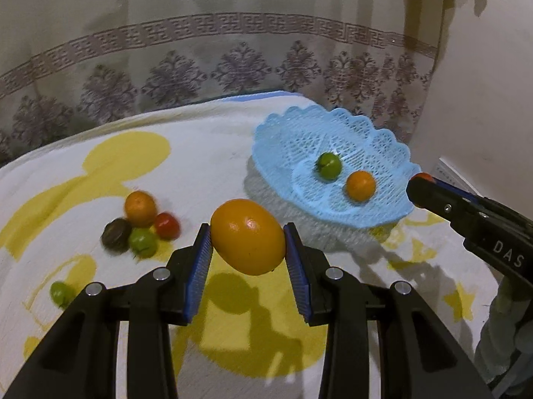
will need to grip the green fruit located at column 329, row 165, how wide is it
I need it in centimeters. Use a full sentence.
The green fruit located at column 329, row 165 measures 3.3 centimeters across.
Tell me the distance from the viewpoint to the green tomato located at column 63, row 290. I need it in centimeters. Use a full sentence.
The camera is separated from the green tomato located at column 63, row 290 by 14.8 centimeters.
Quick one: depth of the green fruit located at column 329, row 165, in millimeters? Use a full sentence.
From where the picture was taken, the green fruit located at column 329, row 165 is about 273 millimeters away.
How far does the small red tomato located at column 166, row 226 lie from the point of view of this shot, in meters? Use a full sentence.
The depth of the small red tomato located at column 166, row 226 is 0.220 meters.
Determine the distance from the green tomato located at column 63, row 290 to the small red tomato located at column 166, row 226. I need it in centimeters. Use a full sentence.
As the crow flies, the green tomato located at column 63, row 290 to the small red tomato located at column 166, row 226 is 13.3 centimeters.
